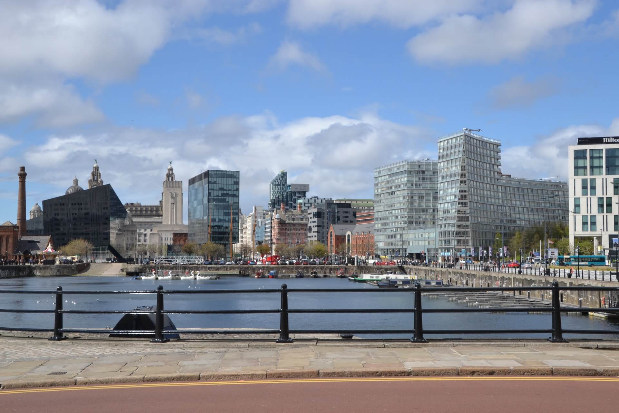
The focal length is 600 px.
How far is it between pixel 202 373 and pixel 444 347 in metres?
5.74

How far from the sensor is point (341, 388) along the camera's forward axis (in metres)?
10.5

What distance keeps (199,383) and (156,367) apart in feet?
4.68

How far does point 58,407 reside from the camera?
9531 mm

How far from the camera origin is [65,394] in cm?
1042

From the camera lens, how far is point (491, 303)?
74.4 metres

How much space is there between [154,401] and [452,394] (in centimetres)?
486

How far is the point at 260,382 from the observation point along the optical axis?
436 inches

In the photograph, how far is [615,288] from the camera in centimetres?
1456

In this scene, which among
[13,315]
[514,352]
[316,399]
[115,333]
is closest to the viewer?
[316,399]

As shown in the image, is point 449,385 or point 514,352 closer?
point 449,385

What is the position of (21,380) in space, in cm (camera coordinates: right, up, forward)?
(-528, -319, 1106)

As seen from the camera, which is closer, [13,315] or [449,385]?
[449,385]

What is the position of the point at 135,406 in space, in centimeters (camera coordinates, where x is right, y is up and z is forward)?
(-275, -315, 952)

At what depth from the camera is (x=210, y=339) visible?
15578 millimetres

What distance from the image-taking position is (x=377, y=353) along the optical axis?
13.4m

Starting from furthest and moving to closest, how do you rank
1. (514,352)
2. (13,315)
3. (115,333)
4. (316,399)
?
(13,315), (115,333), (514,352), (316,399)

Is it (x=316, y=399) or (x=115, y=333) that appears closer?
(x=316, y=399)

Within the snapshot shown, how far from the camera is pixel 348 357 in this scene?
42.5 ft

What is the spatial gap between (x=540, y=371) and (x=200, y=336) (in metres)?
11.8

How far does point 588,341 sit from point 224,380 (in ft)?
29.0

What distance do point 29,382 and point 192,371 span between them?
2909 mm

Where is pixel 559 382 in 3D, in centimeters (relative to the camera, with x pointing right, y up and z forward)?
(445, -313, 1072)
